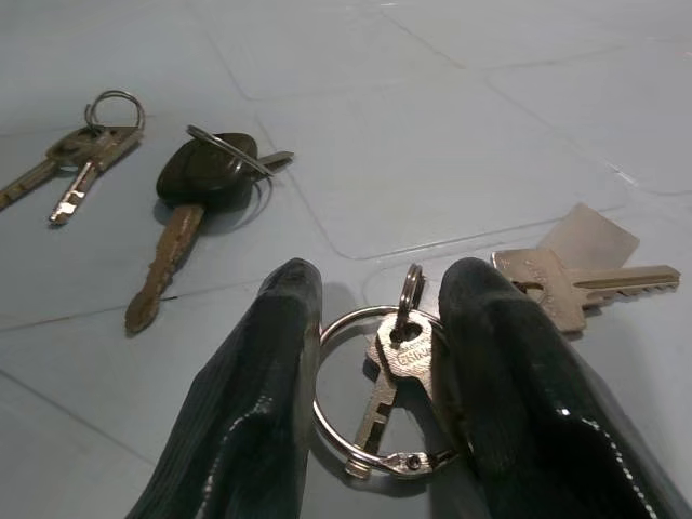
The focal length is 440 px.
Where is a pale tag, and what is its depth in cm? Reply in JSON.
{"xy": [589, 238], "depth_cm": 13.1}
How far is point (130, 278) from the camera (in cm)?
12.1
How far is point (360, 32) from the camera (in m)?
0.25
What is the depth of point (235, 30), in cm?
25.0
